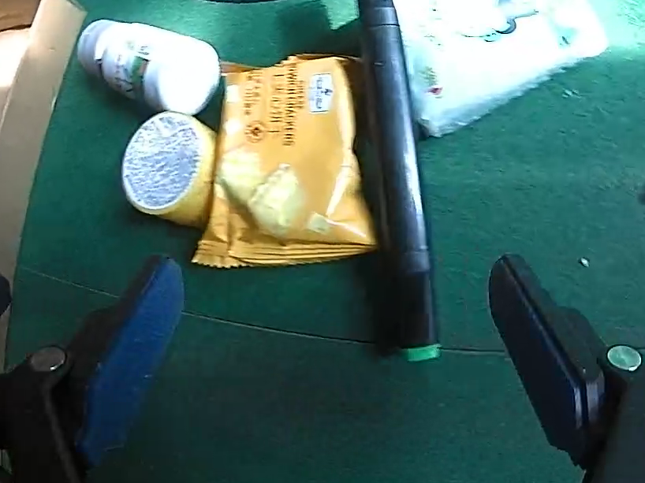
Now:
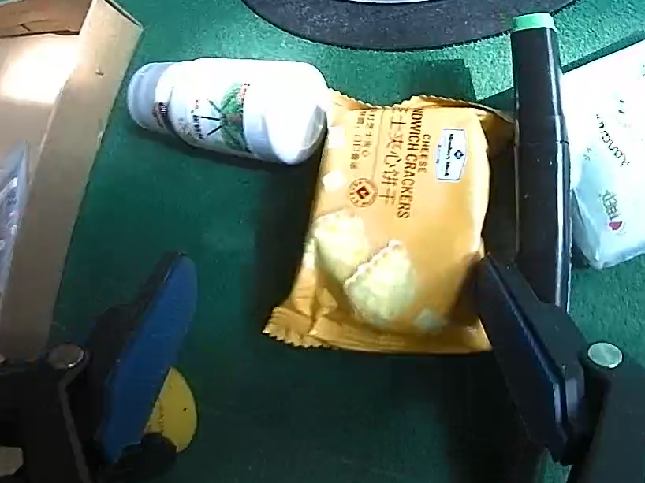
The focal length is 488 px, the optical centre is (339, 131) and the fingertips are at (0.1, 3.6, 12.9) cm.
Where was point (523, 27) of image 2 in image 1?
out of view
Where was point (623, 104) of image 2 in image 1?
[436, 4]
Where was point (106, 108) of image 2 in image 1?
[58, 78]
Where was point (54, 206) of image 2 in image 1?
[15, 166]
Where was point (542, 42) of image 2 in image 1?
out of view
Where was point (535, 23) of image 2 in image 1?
out of view
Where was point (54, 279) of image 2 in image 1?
[17, 226]
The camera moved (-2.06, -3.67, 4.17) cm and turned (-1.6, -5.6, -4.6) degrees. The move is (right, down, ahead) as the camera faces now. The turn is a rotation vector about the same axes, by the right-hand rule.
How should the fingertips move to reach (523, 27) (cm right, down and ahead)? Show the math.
Same point in image 1: out of view, so can't triangulate
Estimated depth ≈ 11.5 cm
Right of the camera ≈ 4.6 cm
Down from the camera ≈ -2.6 cm
Offset = (right, down, depth) − fingertips = (4.6, -2.6, 11.5) − (0.1, 3.6, 12.9) = (4.5, -6.2, -1.4) cm
Is that point where the fingertips would close? no
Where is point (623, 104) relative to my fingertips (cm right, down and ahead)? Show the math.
Same point in image 1: (436, 4)
Lens distortion: too large to triangulate
Estimated depth ≈ 11.1 cm
Right of the camera ≈ 7.4 cm
Down from the camera ≈ -0.7 cm
Offset = (right, down, depth) − fingertips = (7.4, -0.7, 11.1) − (0.1, 3.6, 12.9) = (7.3, -4.3, -1.8) cm
Is that point where the fingertips would close? no
